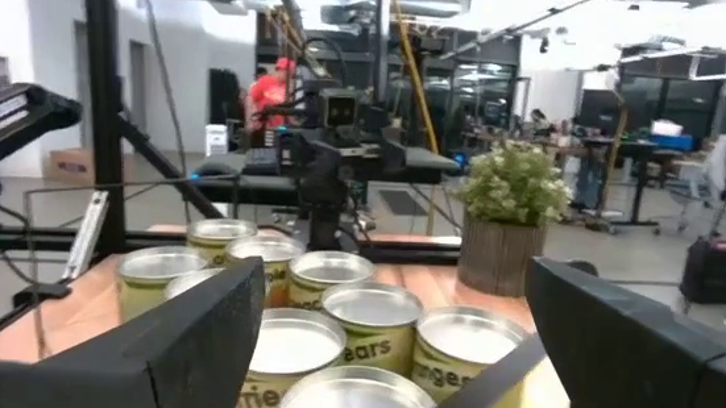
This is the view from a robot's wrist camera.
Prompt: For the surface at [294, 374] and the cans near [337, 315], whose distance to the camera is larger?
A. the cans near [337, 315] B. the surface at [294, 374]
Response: A

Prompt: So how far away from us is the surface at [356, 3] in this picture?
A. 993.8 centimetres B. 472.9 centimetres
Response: B

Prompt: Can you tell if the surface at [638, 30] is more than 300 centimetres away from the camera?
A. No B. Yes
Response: B

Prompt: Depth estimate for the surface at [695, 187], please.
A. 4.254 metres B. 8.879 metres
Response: A

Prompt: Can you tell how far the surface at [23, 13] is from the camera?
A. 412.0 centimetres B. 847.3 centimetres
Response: A

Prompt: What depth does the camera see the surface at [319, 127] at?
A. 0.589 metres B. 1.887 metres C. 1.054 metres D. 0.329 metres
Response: A

